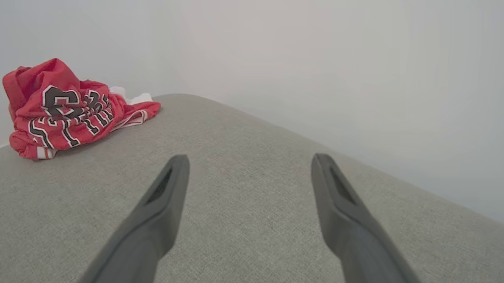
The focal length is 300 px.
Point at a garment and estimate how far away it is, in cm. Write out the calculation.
Position in the image: (68, 110)
Endpoints: (60, 60), (91, 141)
Size in the image = sqrt((91 - 60)**2 + (141 - 60)**2) = 87 px
Physical size ~ 11.8 cm
Distance = focal length * physical size / size in the image = 300 * 11.8 / 87 = 40.7 cm
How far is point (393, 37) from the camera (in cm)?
46.0
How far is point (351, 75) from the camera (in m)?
0.521
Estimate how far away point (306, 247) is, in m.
0.284
